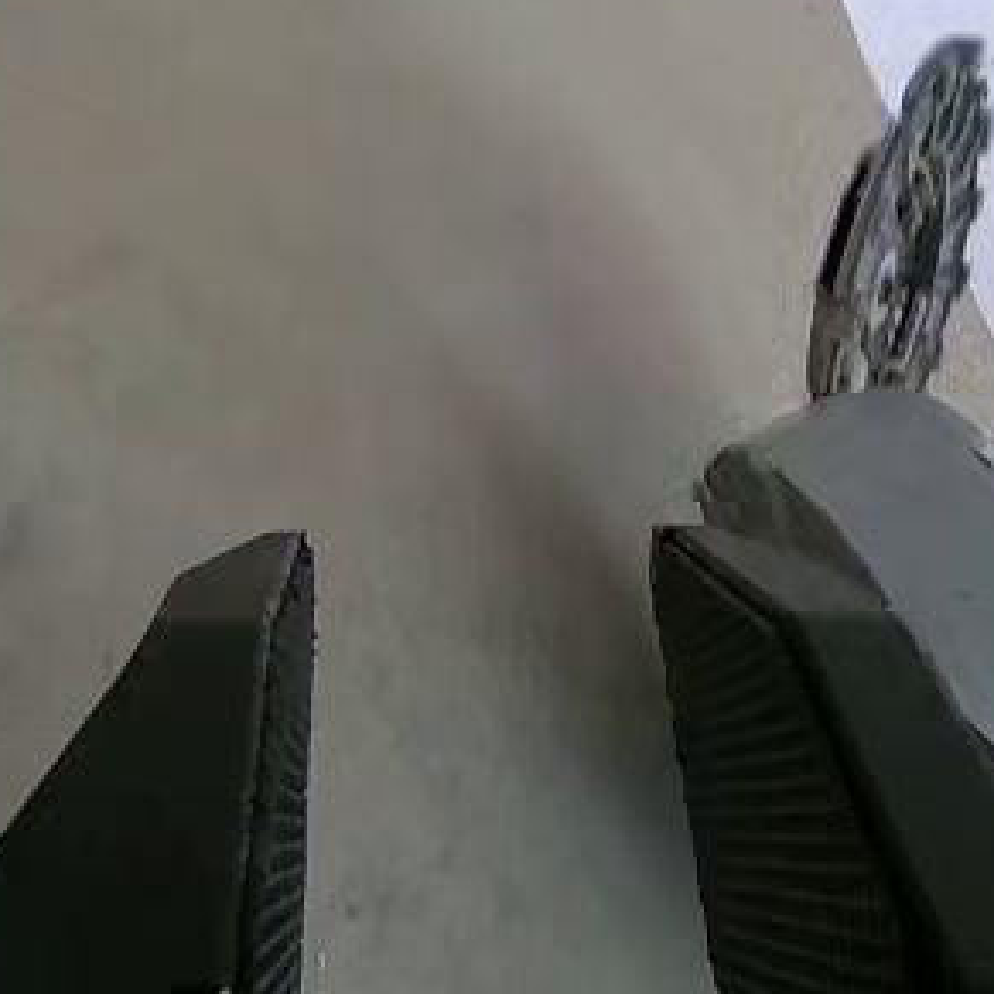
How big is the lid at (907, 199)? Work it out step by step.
Real size ≈ 6.1 cm
Edge pixels: (875, 387), (933, 47)
Apparent size = sqrt((933 - 875)^2 + (387 - 47)^2) = 345 px
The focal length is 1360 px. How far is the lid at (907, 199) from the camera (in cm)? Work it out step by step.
Distance = focal length * real size / apparent size = 1360 * 6.1 / 345 = 24.0 cm
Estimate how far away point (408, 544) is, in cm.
19.7
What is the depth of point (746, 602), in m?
0.085
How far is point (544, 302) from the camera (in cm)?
27.0
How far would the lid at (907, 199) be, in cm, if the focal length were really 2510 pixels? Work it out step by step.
Distance = focal length * real size / apparent size = 2510 * 6.1 / 345 = 44.4 cm
